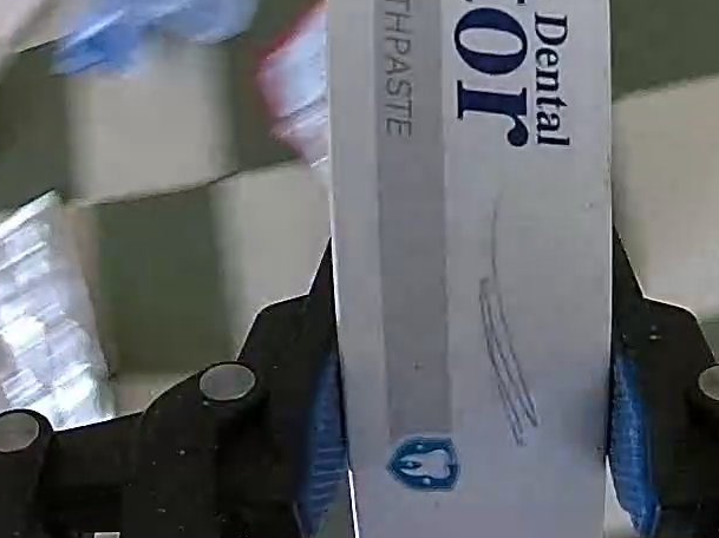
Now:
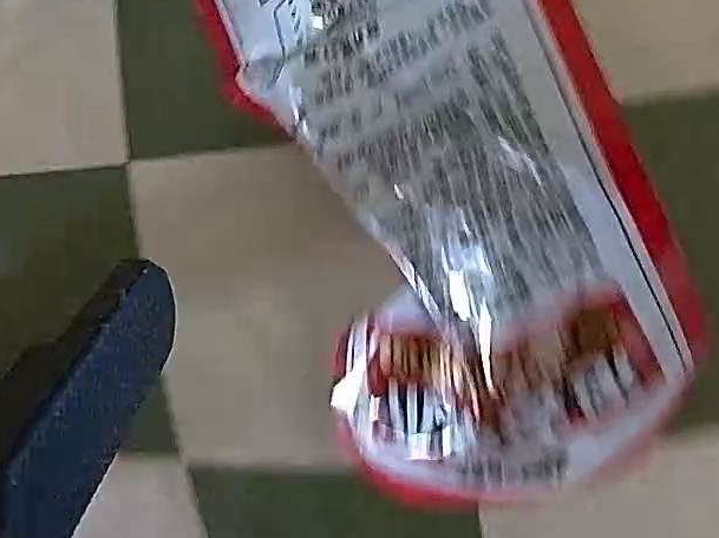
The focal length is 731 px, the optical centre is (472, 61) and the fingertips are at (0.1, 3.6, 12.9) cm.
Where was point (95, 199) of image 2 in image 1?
[197, 209]
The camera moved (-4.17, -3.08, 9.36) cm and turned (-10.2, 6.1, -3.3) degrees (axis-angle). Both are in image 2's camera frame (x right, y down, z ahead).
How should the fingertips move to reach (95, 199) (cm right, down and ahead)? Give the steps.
In image 1: (197, 209)
Lens distortion: significant, but it mostly cancels in the depth
With the camera's turn undone = (197, 209) rotated by (10.2, -6.1, 3.3) degrees = (105, 62)
Parallax in y = 62 - 199 = -137 px
Pixels from centre = 62 - 61 = 1 px
Depth = (focal length * move down - pixels from centre * move ahead) / parallax = (731 * (-3.08) - 1 * 9.36) / (-137) = (-2251.48 - 9.36) / (-137) = -2260.84 / (-137) = 16.5 cm
Right of the camera ≈ -9.6 cm
Down from the camera ≈ 3.5 cm
Offset = (right, down, depth) - fingertips = (-9.6, 3.5, 16.5) - (0.1, 3.6, 12.9) = (-9.7, -0.1, 3.6) cm
Would the fingertips close on that exact spot? no
